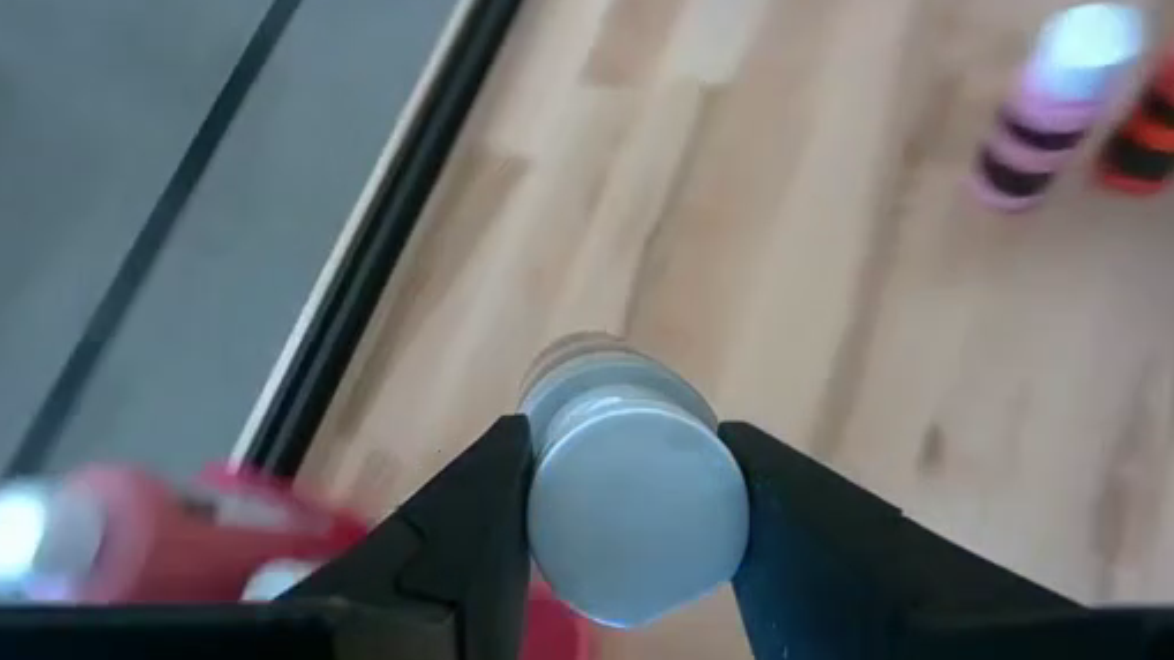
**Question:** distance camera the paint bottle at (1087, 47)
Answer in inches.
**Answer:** Estimated at 9.9 inches.

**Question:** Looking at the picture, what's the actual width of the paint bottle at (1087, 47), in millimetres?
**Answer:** Something like 31 millimetres.

